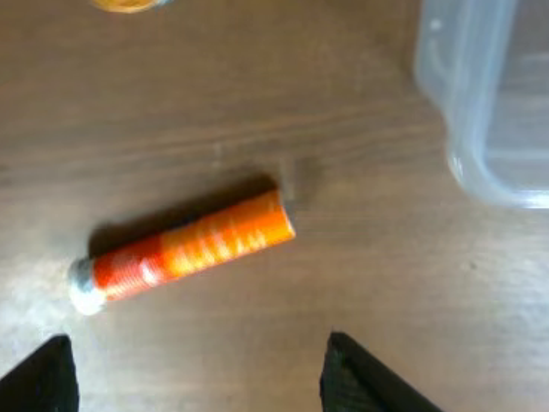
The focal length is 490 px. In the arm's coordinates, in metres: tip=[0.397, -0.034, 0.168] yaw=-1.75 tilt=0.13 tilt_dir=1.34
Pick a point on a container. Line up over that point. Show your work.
Container: at (548, 67)
Spot straight below the gripper: (250, 100)
Gap right in the image ≈ 0.145 m
Gap up in the image ≈ 0.026 m
Image right, in the arm's axes = (cos(yaw), sin(yaw)) = (cos(-1.75), sin(-1.75)) = (-0.178, -0.984)
Image up, in the arm's axes = (-sin(yaw), cos(yaw)) = (0.984, -0.178)
Move = gap right · image right + gap up · image up = 0.145 · (-0.178, -0.984) + 0.026 · (0.984, -0.178) = (0.000, -0.147) m
New position = tip + move = (0.397, -0.034) + (0.000, -0.147) = (0.397, -0.181) m
Distance to move = √(0.000² + (-0.147)²) = 0.147 m
Lined up before moving (within 0.02 m)? 0.147 ≥ 0.02, so no
